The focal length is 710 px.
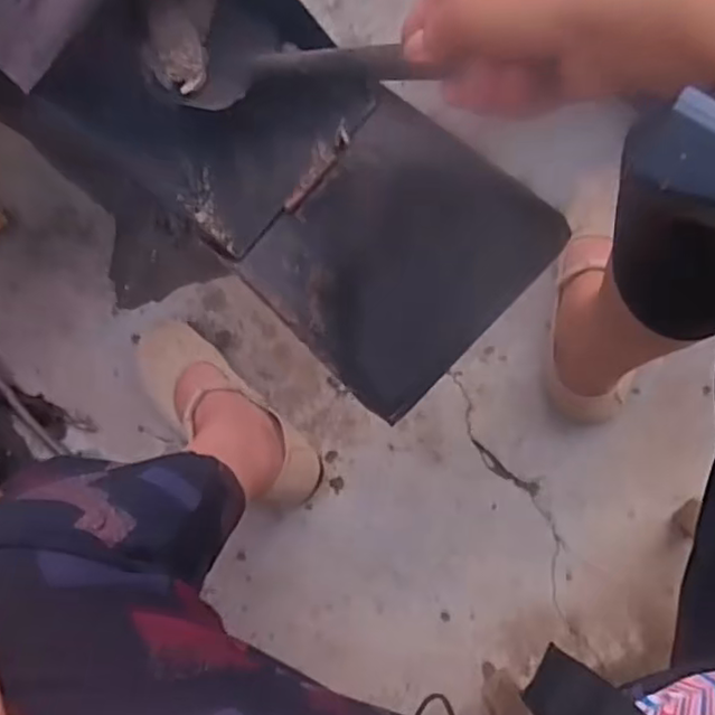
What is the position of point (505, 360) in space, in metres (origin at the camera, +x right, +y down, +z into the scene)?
(0.154, 0.004, 0.734)

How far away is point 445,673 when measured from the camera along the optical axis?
71.6 centimetres

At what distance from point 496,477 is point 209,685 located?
432mm

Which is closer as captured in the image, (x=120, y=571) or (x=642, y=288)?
(x=120, y=571)

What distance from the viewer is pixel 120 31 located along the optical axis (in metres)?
0.567

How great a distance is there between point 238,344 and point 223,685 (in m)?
0.475

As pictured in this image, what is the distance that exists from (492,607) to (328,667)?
0.191m

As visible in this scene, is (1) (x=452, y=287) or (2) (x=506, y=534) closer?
(1) (x=452, y=287)

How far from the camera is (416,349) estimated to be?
1.599 feet

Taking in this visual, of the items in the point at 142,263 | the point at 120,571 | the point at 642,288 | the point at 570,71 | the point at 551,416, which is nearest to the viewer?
the point at 570,71

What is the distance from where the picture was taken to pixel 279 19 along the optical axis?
51.6 cm

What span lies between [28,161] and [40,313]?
175 mm

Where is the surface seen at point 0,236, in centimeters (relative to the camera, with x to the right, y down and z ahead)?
(-42.1, -14.2, 86.2)

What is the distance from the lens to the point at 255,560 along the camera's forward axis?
77.1cm

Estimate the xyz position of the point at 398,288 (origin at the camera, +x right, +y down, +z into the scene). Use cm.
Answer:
(3.0, -4.9, 50.8)

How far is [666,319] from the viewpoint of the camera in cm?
45.5

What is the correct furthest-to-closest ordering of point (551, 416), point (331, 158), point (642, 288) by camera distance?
point (551, 416) → point (331, 158) → point (642, 288)

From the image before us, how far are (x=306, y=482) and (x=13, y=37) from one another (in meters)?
0.450

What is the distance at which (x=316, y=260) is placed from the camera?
54.2cm

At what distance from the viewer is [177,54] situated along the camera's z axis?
53.2 centimetres

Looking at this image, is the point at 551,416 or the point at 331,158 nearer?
the point at 331,158

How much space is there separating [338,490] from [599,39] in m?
0.565

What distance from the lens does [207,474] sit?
0.557 m
